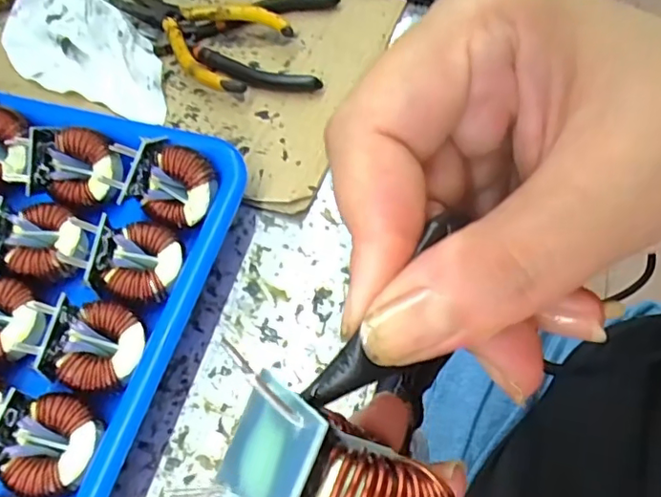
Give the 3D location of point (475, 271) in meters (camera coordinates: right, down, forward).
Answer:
(0.027, 0.004, 0.104)

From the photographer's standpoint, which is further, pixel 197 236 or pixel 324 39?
pixel 324 39

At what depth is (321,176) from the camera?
0.31 metres

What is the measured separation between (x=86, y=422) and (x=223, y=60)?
8.85 inches

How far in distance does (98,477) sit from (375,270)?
0.631 feet

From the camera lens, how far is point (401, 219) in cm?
10.9

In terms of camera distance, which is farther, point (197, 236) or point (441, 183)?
point (197, 236)

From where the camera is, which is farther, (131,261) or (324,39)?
(324,39)

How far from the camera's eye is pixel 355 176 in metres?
0.11

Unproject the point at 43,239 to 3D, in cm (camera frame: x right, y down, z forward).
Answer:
(-14.3, -0.5, 27.7)

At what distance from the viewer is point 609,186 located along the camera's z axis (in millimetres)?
105

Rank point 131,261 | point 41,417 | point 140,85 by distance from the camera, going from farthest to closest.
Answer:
point 140,85 → point 131,261 → point 41,417

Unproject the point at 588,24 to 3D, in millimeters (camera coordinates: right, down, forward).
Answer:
(53, -46, 115)

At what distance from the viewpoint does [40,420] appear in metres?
0.23

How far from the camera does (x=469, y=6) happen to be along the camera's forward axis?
0.11 metres

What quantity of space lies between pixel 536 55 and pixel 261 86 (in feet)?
0.82

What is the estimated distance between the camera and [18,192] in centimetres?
28.9

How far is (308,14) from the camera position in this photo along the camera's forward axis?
37.3 cm

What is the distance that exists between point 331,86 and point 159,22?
11.9 centimetres

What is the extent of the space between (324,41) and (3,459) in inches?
11.31

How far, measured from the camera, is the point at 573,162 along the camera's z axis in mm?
109

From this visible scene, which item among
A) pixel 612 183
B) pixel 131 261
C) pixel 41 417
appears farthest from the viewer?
pixel 131 261

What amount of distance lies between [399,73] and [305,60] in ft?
0.86
